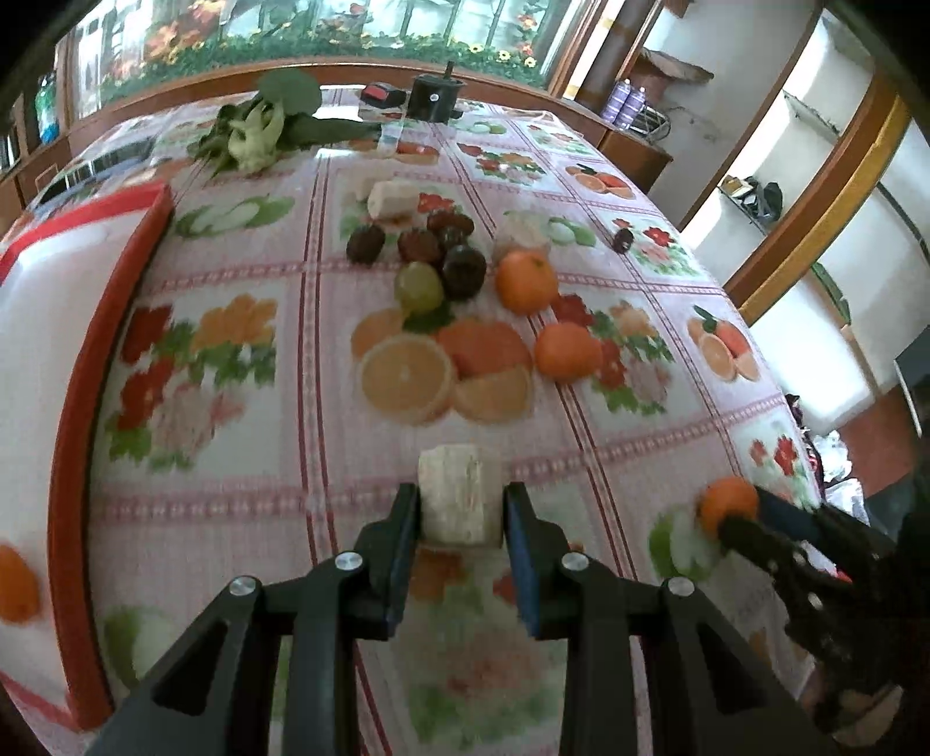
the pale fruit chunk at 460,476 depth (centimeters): 10.9
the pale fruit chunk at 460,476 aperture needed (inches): 1.0
